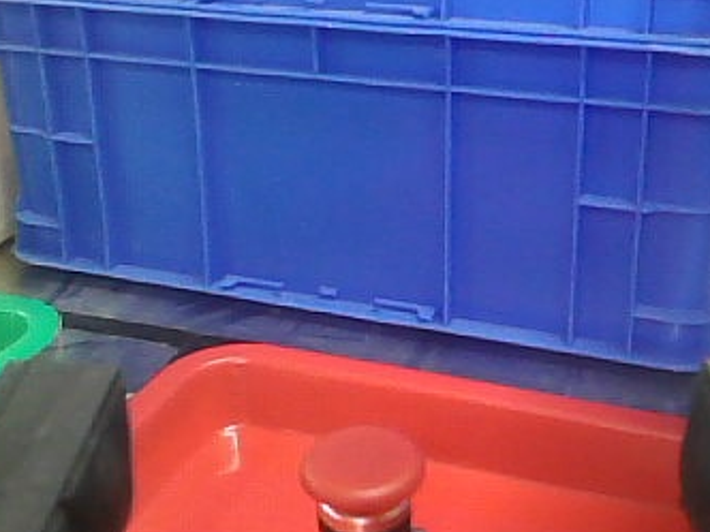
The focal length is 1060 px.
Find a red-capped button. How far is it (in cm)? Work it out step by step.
Pixel: (362, 471)
Endpoints: (309, 452), (416, 488)
Apparent size = sqrt((416 - 309)^2 + (488 - 452)^2) = 113 px
Actual size: about 3.5 cm
Depth = focal length * actual size / apparent size = 1060 * 3.5 / 113 = 32.8 cm
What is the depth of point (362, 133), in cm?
52.6
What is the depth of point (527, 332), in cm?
53.0
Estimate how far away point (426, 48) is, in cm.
49.8
